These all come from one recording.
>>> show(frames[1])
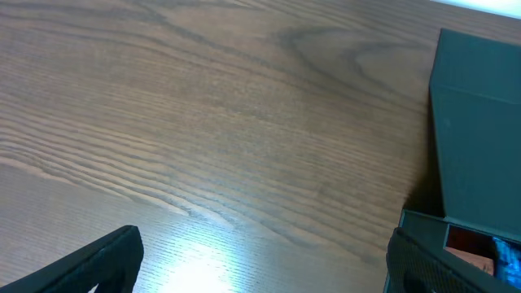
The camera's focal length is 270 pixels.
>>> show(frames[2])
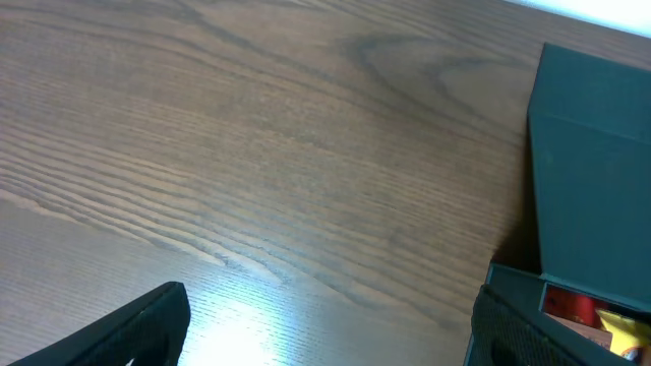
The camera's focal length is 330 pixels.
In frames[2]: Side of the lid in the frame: right.
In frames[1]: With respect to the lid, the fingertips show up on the left side of the frame.
